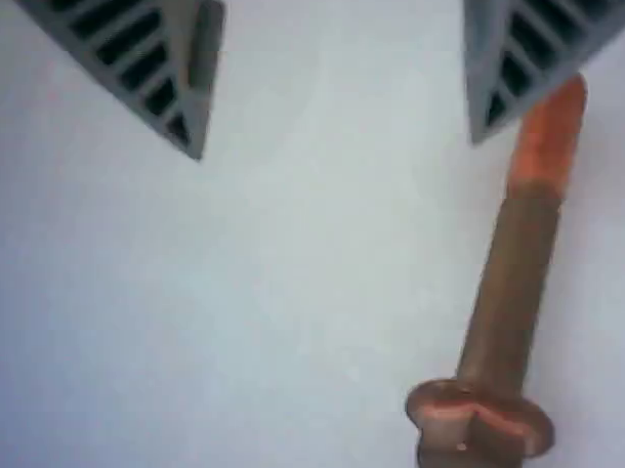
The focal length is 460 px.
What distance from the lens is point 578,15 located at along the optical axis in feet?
0.228

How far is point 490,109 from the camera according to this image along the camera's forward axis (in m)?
0.094

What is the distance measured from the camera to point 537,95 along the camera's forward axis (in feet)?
0.287

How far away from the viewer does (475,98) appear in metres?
0.092

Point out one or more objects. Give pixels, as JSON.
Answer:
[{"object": "white paper", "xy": [290, 313]}, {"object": "bolt", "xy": [514, 283]}]

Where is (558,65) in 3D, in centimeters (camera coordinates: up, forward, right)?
(2.8, 7.8, 4.1)

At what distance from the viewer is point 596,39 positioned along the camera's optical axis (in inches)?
2.85

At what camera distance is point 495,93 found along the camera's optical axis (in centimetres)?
9.1

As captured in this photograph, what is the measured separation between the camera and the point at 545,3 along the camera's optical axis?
7.0 centimetres

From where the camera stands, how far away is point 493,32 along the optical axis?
76 mm
